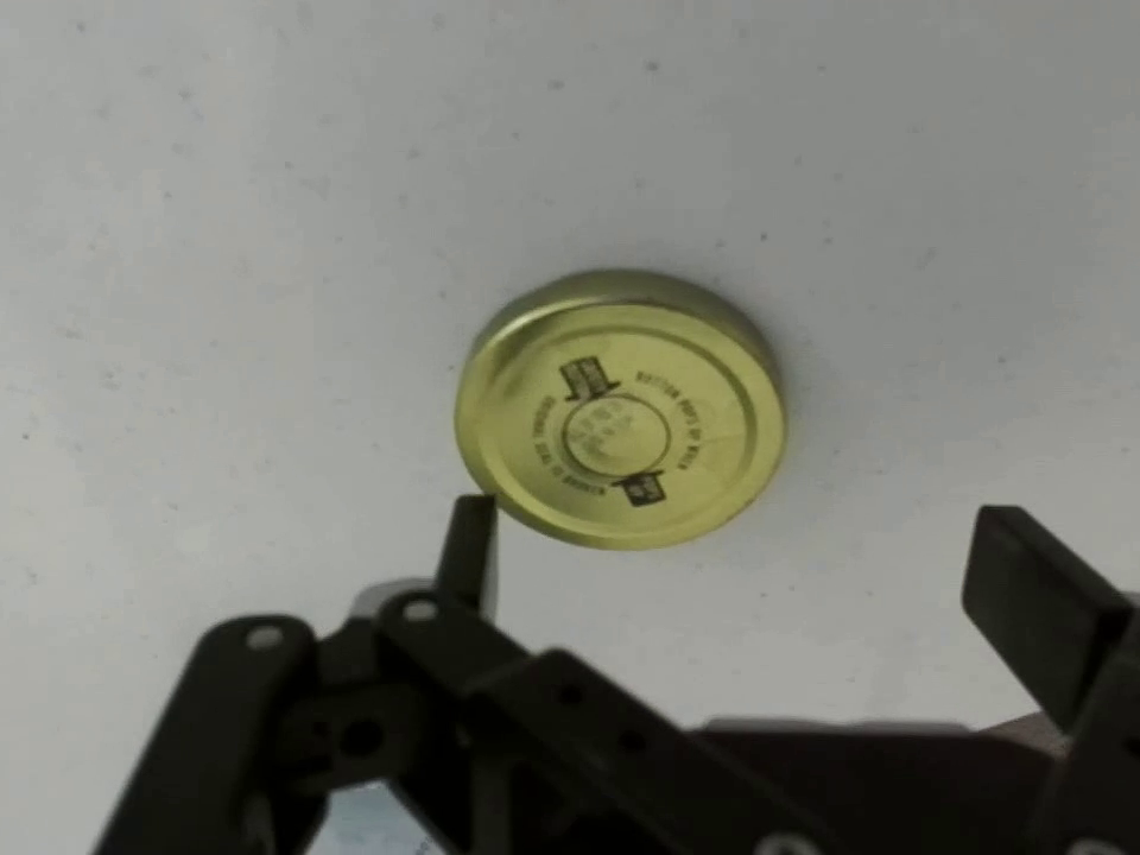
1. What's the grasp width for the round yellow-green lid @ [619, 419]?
I'd put it at 64 millimetres.
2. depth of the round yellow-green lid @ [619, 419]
Estimated at 173 millimetres.
